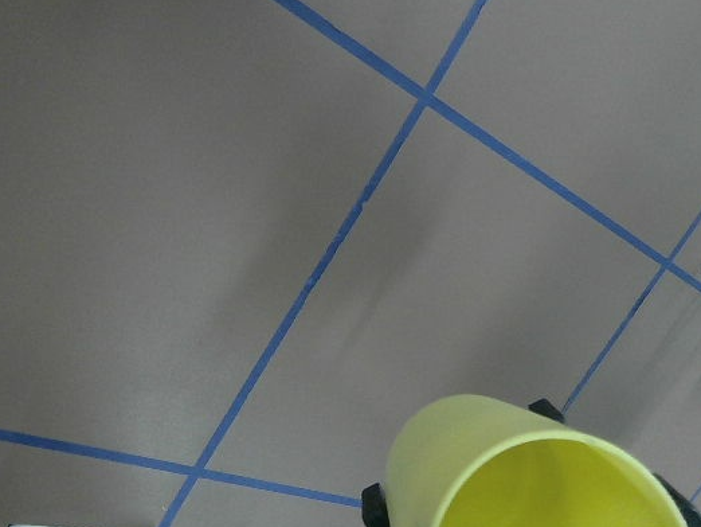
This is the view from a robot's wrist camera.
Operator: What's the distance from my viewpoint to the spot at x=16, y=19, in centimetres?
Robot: 38.8 cm.
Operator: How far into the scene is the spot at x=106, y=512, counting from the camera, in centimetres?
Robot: 56.7 cm.
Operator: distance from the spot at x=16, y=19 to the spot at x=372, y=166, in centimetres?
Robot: 26.9 cm
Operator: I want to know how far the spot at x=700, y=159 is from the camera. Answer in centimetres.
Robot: I'd estimate 66.2 cm.
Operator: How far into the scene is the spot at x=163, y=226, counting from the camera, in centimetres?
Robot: The camera is 47.7 cm from the spot at x=163, y=226.
